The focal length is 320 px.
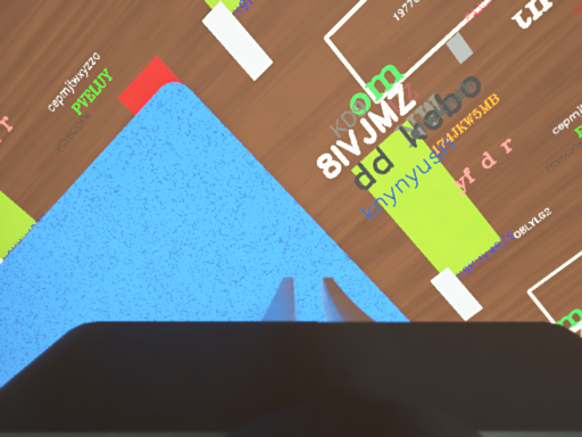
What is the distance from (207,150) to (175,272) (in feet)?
0.298

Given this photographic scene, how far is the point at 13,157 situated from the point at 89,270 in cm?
8.8

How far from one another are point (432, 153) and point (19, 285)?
1.004 ft

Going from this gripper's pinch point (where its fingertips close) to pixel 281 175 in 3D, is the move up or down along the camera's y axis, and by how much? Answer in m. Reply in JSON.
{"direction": "up", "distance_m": 0.061}

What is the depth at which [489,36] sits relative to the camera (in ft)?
0.642

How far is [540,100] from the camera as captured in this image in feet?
0.673

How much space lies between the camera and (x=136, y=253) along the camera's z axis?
0.744ft

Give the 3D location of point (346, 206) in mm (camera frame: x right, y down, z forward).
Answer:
(38, -8, 221)

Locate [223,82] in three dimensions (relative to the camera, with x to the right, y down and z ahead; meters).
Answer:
(-0.043, -0.085, 0.200)

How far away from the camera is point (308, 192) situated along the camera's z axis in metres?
0.218

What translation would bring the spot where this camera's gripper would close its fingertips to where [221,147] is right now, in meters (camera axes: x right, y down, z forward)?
(-0.054, -0.079, 0.057)

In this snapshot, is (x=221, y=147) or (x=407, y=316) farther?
(x=407, y=316)

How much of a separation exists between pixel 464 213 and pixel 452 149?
0.150ft

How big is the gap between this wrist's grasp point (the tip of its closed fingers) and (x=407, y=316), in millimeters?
128

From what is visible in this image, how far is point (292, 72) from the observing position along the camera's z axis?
0.654ft

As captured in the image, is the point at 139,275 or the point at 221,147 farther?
the point at 139,275

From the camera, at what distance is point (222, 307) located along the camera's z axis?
9.37 inches

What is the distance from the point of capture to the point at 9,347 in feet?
0.802

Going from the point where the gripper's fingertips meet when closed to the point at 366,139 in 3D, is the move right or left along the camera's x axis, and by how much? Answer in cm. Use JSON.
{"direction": "right", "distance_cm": 4.2}

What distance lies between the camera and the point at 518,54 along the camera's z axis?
0.650 feet

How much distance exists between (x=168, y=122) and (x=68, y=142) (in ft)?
0.223

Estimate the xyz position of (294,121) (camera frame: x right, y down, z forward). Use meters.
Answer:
(0.003, -0.063, 0.207)

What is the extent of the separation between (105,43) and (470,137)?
0.238m

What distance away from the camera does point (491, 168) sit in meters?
0.216

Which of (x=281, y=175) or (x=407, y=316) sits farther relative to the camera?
(x=407, y=316)
